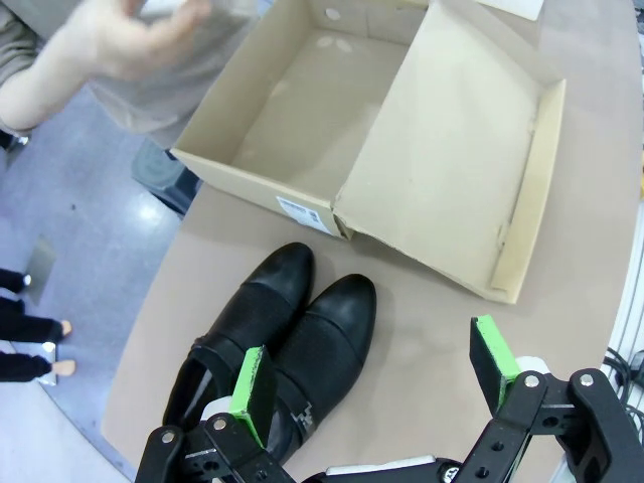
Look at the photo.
(1) I need the actual distance from the point at <77, 165> to the point at <588, 108>, not the on-screen one. Answer in m.
Solution: 2.38
(2) Is the separation between the point at <286, 301> and the camera under 1 m? Yes or no?
Solution: Yes.
(3) Which has the larger depth value, the point at <588, 108> or the point at <137, 234>?
Solution: point at <137, 234>
(4) What is the distance between the camera and the point at <144, 294> (m)?
Solution: 1.50
(5) The point at <77, 165> — depth (m)?
Solution: 1.78
